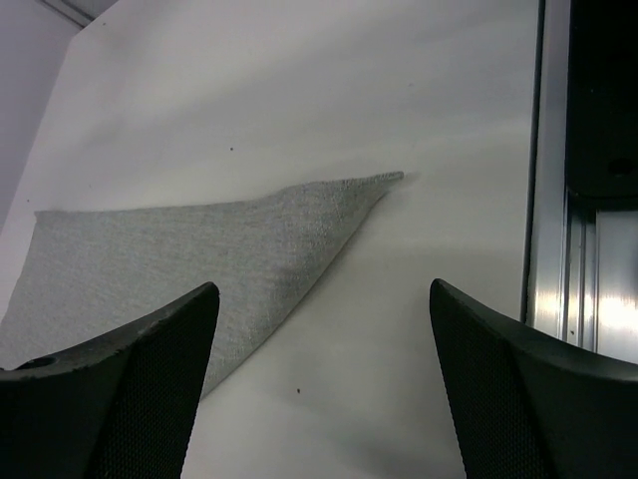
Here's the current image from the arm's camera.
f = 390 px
The z-distance from the camera to the surface at (151, 175) is 0.335 m.
The surface at (530, 99) has a depth from the camera of 0.157 m.
The distance from the camera to the surface at (295, 349) is 0.191 m.
Measured from the camera, the surface at (366, 77) is 0.216 m away.
From the viewpoint of this photo, the surface at (623, 204) is 0.124 m away.
Of the surface at (504, 129) and the surface at (46, 351), the one nearer the lens is the surface at (504, 129).
